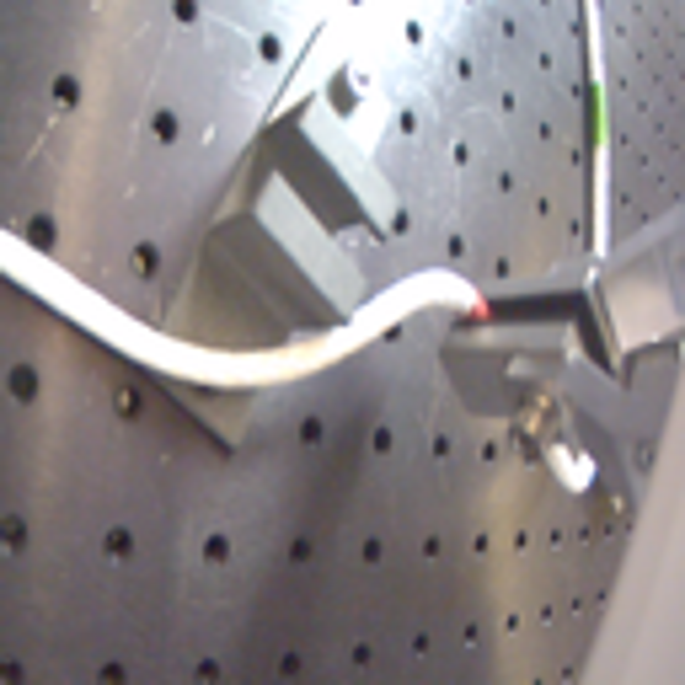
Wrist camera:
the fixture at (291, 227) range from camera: 10.9 cm.
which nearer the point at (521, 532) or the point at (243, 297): The point at (243, 297).
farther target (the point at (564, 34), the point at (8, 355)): The point at (564, 34).
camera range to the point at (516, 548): 20.5 cm.
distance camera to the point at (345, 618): 15.2 cm.
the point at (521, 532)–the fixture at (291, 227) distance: 14.1 cm.
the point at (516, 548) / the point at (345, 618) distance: 8.5 cm.
